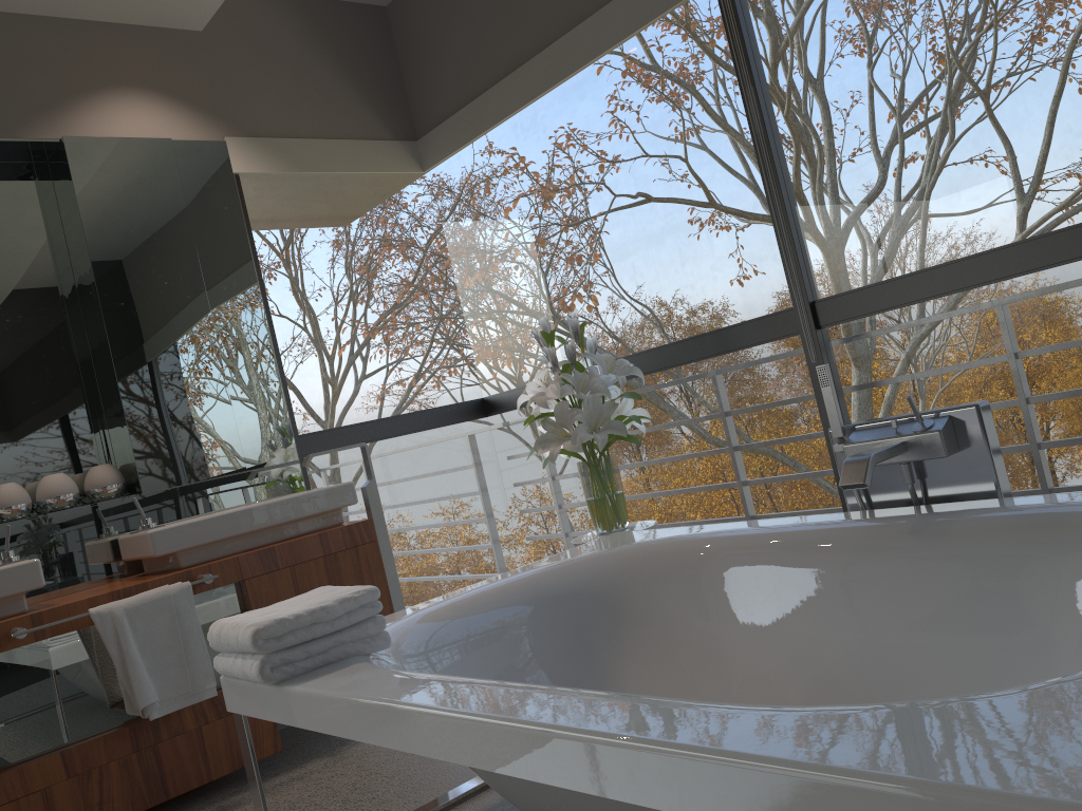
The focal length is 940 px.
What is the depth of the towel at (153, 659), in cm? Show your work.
Edge pixels: (137, 594), (173, 712)
True size ≈ 36.6 cm
Apparent size = √((173 - 137)² + (712 - 594)²) = 123 px
Distance from the camera = focal length · true size / apparent size = 940 · 36.6 / 123 = 279.7 cm
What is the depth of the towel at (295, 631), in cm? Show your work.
Edge pixels: (213, 661), (381, 609)
True size ≈ 39.6 cm
Apparent size = √((381 - 213)² + (661 - 609)²) = 176 px
Distance from the camera = focal length · true size / apparent size = 940 · 39.6 / 176 = 211.5 cm
